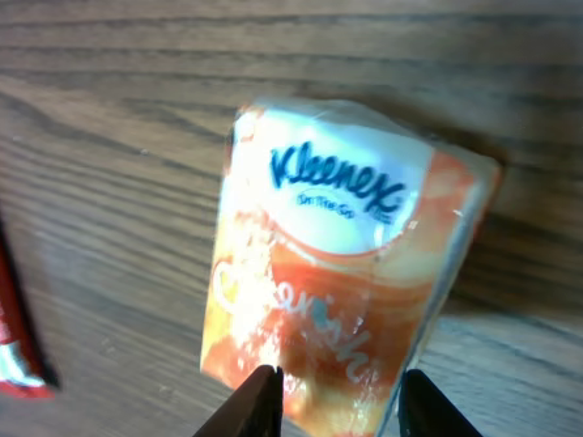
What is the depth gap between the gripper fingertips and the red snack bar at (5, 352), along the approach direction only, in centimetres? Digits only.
6.5
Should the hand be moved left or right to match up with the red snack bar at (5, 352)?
left
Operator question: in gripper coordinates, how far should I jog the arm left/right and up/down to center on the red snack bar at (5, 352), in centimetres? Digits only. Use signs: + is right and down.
[-14.1, 4.6]
